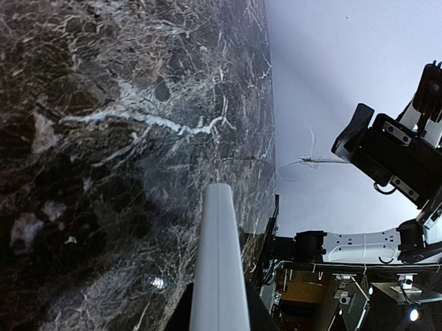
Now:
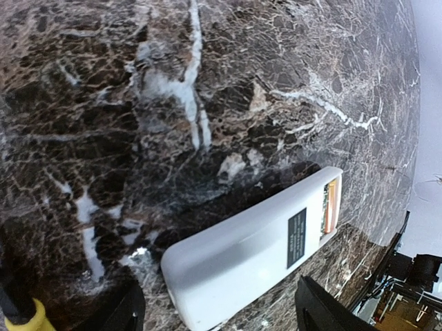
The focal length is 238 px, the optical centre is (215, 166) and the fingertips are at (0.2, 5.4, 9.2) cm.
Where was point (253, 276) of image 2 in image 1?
out of view
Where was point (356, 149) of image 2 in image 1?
[199, 157]
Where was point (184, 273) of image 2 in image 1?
out of view
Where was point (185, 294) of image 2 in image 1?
out of view
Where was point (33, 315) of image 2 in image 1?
out of view
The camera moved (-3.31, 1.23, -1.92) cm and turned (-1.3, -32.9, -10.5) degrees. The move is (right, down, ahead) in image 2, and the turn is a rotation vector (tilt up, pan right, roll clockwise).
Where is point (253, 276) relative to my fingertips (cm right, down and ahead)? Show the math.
In image 1: out of view, so can't triangulate
Depth by eye ≈ 10.9 cm
Right of the camera ≈ 1.9 cm
Down from the camera ≈ 5.5 cm
Offset = (right, down, depth) - fingertips = (1.9, 5.5, 10.9) - (0.2, 5.4, 9.2) = (1.7, 0.1, 1.7) cm
Between the fingers? maybe
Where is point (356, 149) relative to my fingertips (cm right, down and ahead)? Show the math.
In image 1: (199, 157)
Lens distortion: too large to triangulate
Depth by eye ≈ 19.2 cm
Right of the camera ≈ 13.0 cm
Down from the camera ≈ -1.6 cm
Offset = (right, down, depth) - fingertips = (13.0, -1.6, 19.2) - (0.2, 5.4, 9.2) = (12.8, -7.0, 10.0) cm
Between the fingers? no
